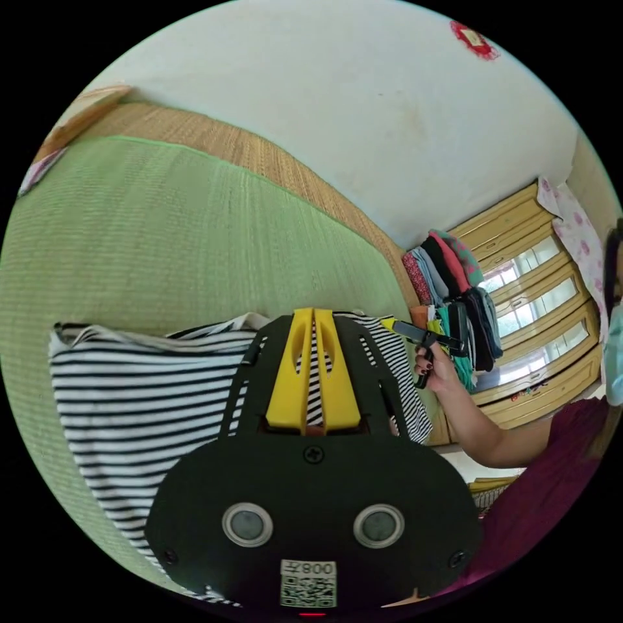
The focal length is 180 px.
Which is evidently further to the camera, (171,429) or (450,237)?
(450,237)

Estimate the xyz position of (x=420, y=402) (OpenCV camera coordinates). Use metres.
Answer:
(0.403, 0.329, 0.576)

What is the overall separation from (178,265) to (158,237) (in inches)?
2.51

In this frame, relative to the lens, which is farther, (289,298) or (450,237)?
(450,237)

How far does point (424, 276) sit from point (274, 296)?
4.617 feet

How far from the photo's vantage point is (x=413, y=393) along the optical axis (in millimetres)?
564

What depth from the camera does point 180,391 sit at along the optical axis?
0.531ft

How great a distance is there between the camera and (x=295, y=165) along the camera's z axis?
0.72 m

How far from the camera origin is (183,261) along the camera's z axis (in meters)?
0.23

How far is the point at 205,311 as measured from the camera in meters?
0.23

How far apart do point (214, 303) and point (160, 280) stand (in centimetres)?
8.8

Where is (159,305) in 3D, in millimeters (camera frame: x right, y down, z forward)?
(-201, -14, 187)

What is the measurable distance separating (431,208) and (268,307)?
1.86 metres

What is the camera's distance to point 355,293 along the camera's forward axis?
565mm

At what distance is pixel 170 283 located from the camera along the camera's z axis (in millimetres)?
207

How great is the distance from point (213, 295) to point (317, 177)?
3.234 feet

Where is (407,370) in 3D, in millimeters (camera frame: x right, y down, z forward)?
(336, 194, 586)

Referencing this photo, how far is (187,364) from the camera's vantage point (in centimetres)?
17.8

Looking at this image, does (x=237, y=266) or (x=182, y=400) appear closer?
(x=182, y=400)

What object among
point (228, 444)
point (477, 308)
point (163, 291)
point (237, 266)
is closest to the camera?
point (228, 444)

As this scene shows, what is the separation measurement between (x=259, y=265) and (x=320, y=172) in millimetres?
963

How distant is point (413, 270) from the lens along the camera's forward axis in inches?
53.60

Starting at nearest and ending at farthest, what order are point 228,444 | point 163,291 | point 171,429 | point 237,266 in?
point 228,444, point 171,429, point 163,291, point 237,266
